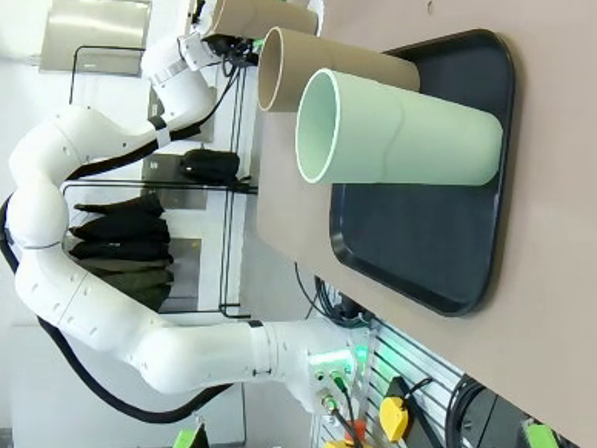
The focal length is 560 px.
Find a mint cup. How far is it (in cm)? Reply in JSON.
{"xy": [365, 131], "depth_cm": 38.2}
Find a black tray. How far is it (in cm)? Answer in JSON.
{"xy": [423, 239], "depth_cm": 56.6}
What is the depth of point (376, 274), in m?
0.641
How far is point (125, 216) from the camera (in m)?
3.797
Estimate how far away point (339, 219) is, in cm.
74.7
